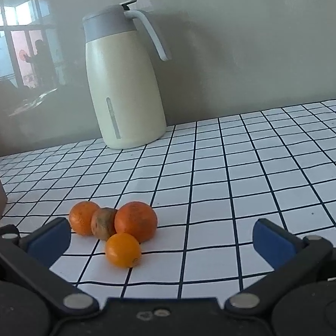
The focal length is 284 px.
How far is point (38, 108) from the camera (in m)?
0.684
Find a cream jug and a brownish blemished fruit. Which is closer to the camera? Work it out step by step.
Cream jug: at (124, 79), depth ≈ 49.3 cm
Brownish blemished fruit: at (103, 222), depth ≈ 27.1 cm
Compare the depths: 27.1 < 49.3
Closer: brownish blemished fruit
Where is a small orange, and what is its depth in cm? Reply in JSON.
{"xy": [123, 249], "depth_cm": 23.1}
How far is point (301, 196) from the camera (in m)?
0.276
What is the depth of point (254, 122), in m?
0.524
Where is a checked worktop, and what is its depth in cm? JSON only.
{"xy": [283, 185], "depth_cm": 30.5}
